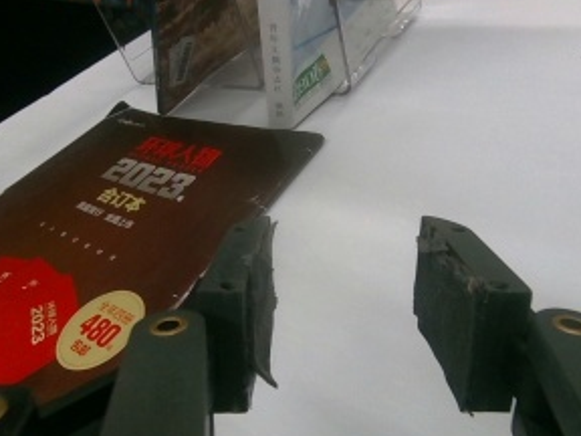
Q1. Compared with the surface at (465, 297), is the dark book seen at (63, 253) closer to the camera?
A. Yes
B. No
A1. B

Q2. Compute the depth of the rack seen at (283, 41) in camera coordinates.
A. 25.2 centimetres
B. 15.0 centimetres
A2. A

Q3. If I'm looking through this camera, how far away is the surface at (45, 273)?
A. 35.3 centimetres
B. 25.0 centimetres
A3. B

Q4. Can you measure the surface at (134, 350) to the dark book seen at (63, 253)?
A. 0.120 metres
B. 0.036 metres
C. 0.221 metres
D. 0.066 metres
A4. C

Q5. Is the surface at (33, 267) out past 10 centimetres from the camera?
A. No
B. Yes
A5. B

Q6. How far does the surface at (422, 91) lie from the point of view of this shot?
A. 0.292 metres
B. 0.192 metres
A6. A

